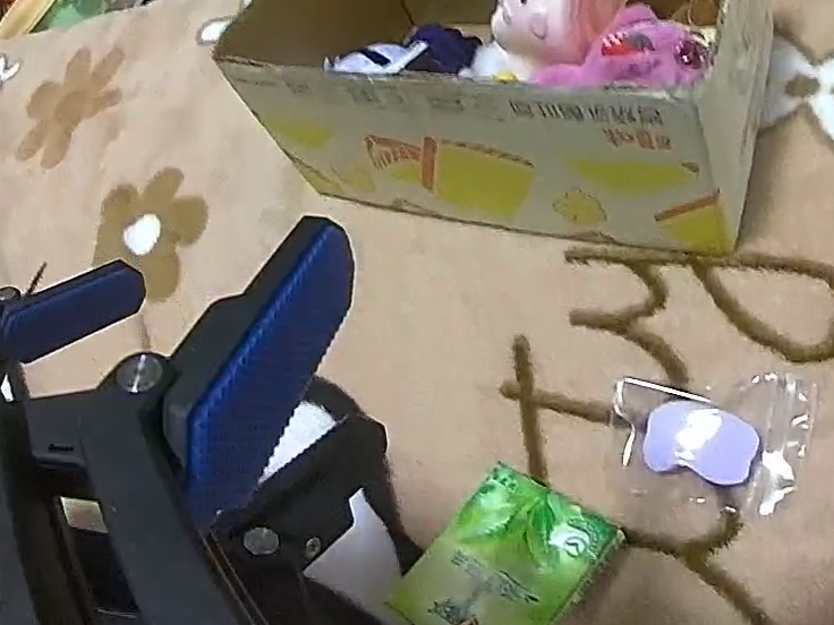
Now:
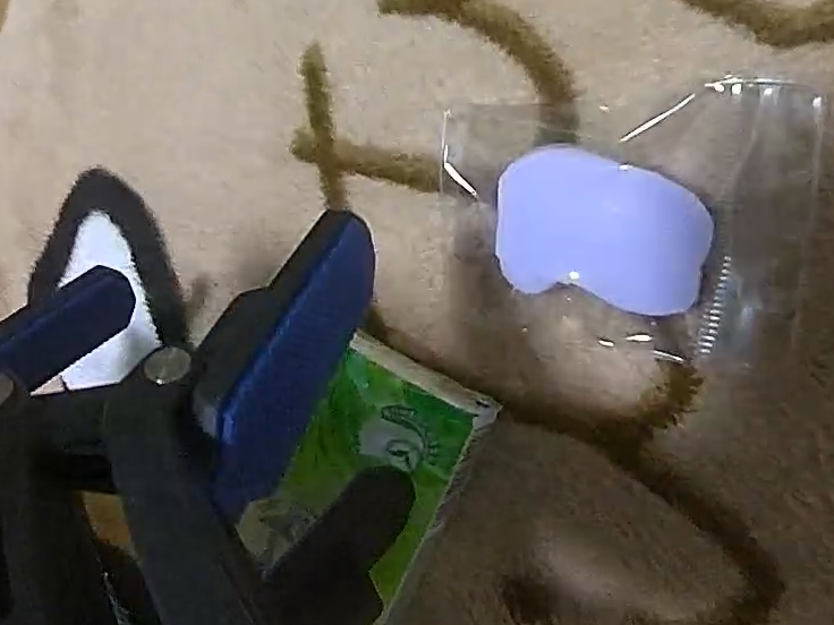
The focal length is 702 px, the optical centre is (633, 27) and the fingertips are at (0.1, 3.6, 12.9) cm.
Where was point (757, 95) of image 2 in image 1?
[784, 383]
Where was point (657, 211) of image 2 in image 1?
[733, 432]
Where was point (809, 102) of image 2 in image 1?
[809, 388]
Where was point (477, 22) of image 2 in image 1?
[635, 338]
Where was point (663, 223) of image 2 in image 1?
[736, 438]
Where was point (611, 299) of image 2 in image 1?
[703, 474]
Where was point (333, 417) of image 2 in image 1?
[534, 524]
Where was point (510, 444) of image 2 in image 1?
[626, 560]
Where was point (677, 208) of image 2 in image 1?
[743, 432]
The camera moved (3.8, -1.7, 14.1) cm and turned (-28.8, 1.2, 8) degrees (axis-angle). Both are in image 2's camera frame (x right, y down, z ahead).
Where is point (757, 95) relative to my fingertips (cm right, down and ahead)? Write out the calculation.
Same point in image 1: (784, 383)
Lens distortion: too large to triangulate
Depth: about 13.5 cm
Right of the camera = (x - centre x) * depth / focal length = (757 - 633) * 13.5 / 702 = 2.4 cm
Down from the camera = (y - centre y) * depth / focal length = (95 - 27) * 13.5 / 702 = 1.3 cm
From the fingertips = (right, down, depth) - fingertips = (2.4, 1.3, 13.5) - (0.1, 3.6, 12.9) = (2.3, -2.3, 0.6) cm
Is that point where the fingertips would close? no
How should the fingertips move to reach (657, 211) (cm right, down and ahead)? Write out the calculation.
Same point in image 1: (733, 432)
Lens distortion: too large to triangulate
Depth: about 12.4 cm
Right of the camera = (x - centre x) * depth / focal length = (657 - 633) * 12.4 / 702 = 0.4 cm
Down from the camera = (y - centre y) * depth / focal length = (211 - 27) * 12.4 / 702 = 3.3 cm
From the fingertips = (right, down, depth) - fingertips = (0.4, 3.3, 12.4) - (0.1, 3.6, 12.9) = (0.3, -0.3, -0.5) cm
Is that point where the fingertips would close? yes
